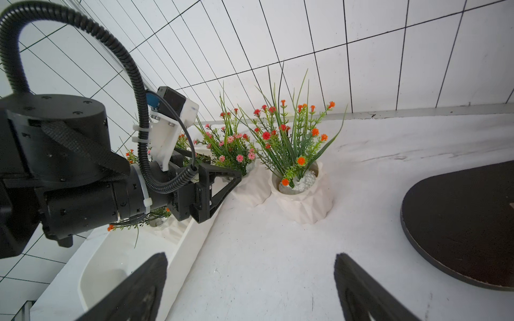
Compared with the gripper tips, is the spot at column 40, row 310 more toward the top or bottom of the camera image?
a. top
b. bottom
b
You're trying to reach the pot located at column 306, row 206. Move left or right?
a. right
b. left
a
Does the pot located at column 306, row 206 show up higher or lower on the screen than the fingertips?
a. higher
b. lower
a
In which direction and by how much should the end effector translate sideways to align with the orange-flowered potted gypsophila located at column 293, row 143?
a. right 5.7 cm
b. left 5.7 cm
a
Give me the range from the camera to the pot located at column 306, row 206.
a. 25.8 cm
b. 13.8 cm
a
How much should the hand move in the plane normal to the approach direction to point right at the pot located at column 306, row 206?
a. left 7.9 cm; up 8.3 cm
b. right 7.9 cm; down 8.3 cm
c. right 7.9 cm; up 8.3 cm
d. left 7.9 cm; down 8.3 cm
b
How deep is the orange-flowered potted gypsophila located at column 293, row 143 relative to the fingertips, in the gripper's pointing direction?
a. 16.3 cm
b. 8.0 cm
a
